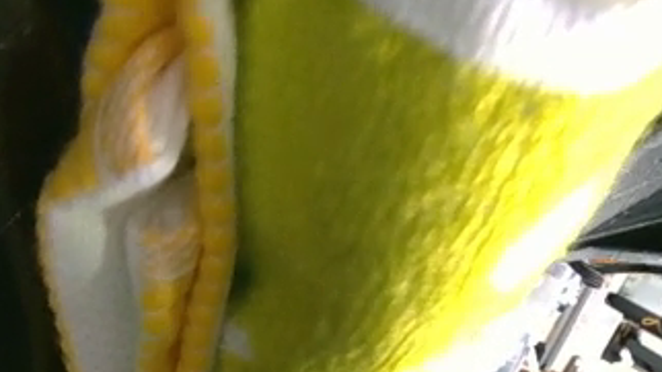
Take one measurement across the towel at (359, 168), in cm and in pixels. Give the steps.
Physical size: about 5.8 cm
Opposite edges: (81, 128), (598, 203)
Apparent size = sqrt((598 - 81)^2 + (203 - 128)^2) = 522 px
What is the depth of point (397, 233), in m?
0.090
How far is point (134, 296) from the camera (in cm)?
10.3
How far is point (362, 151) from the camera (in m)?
0.083
